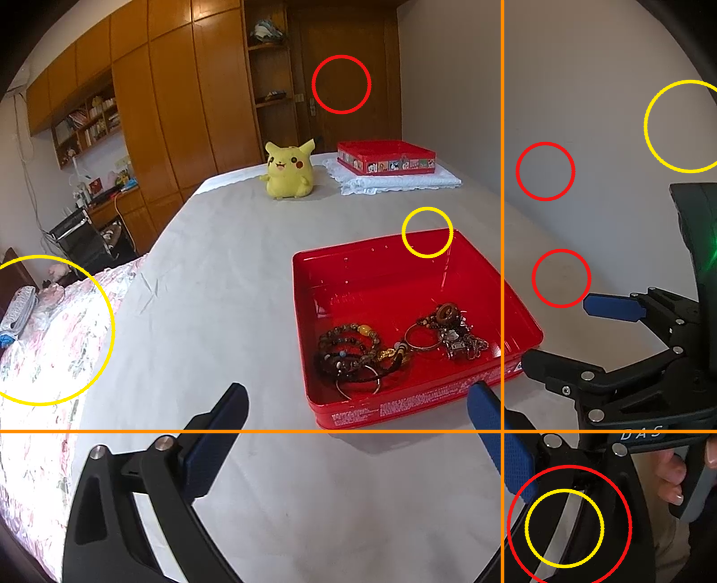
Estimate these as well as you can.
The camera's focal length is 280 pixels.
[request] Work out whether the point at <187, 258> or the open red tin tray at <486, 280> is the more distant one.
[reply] the point at <187, 258>
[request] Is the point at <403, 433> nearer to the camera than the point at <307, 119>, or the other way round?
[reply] the point at <403, 433>
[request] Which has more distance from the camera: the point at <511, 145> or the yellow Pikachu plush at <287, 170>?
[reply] the point at <511, 145>
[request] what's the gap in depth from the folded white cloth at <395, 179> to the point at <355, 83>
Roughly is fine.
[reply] about 1275 mm
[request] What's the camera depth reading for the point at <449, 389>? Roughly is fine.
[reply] about 243 mm
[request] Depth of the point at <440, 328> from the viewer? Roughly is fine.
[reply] about 329 mm
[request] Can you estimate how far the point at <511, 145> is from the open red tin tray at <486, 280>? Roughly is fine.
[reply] about 1251 mm
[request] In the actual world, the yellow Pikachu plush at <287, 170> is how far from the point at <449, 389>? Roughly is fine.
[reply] about 599 mm
